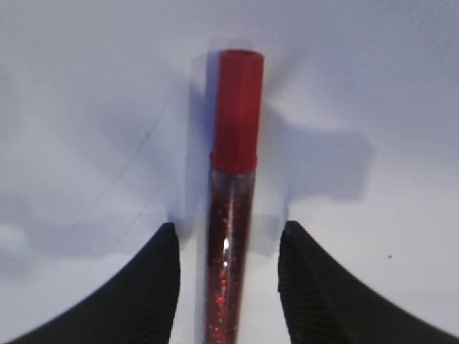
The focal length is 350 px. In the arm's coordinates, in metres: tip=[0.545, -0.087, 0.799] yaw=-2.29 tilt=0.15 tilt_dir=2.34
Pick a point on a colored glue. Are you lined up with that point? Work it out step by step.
Colored glue: at (233, 180)
Spot straight below the gripper: (227, 231)
Gap right in the picture ≈ 0.002 m
Gap up in the picture ≈ 0.025 m
Picture right, in the arm's axes = (cos(yaw), sin(yaw)) = (cos(-2.29), sin(-2.29)) = (-0.659, -0.752)
Picture up, in the arm's axes = (-sin(yaw), cos(yaw)) = (0.752, -0.659)
Move = gap right × picture right + gap up × picture up = 0.002 × (-0.659, -0.752) + 0.025 × (0.752, -0.659) = (0.017, -0.018) m
Goal = tip + move = (0.545, -0.087) + (0.017, -0.018) = (0.562, -0.105) m
Length of the move = √(0.017² + (-0.018)²) = 0.025 m
Lined up (within 0.02 m)? 0.025 ≥ 0.02, so no
